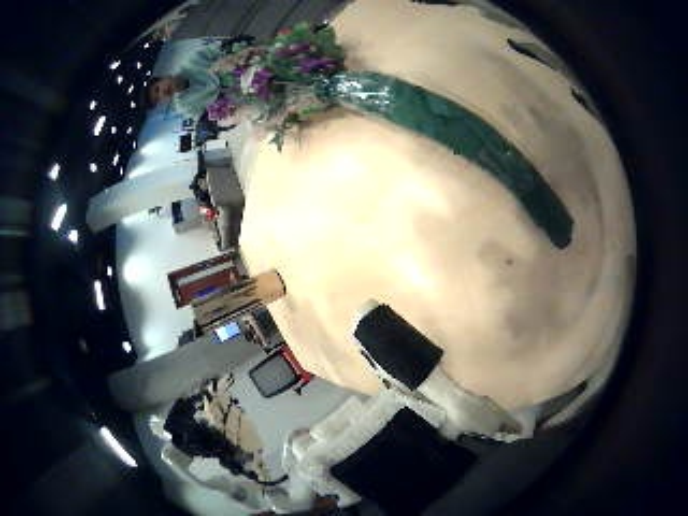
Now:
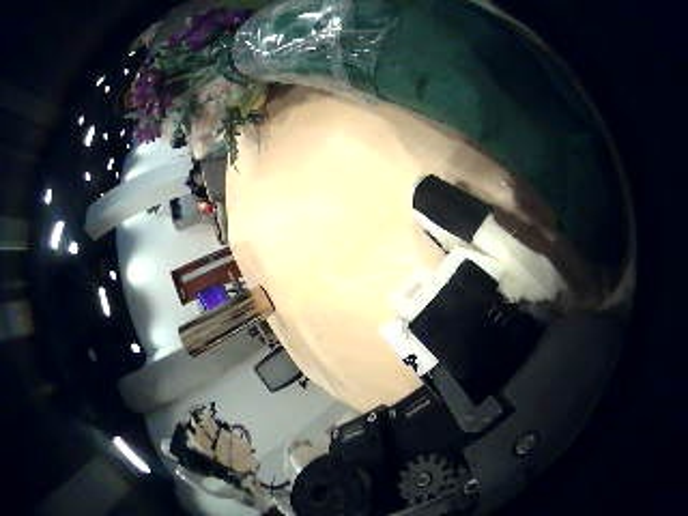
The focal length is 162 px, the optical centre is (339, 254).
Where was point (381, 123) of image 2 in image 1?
[390, 134]
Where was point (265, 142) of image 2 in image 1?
[307, 141]
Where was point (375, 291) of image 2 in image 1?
[386, 233]
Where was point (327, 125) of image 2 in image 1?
[359, 134]
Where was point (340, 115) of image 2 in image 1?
[367, 128]
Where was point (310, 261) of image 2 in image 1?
[336, 225]
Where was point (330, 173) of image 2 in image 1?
[359, 161]
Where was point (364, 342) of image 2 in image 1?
[377, 287]
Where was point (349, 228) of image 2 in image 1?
[370, 193]
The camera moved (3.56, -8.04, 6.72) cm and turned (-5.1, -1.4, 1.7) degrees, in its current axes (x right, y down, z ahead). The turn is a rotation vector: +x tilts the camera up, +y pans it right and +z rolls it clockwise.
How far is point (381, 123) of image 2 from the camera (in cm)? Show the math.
Same point in image 1: (390, 134)
Lens distortion: too large to triangulate
Estimated depth ≈ 8.0 cm
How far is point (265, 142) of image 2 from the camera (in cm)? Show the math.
Same point in image 1: (307, 141)
Lens distortion: too large to triangulate
Estimated depth ≈ 17.3 cm
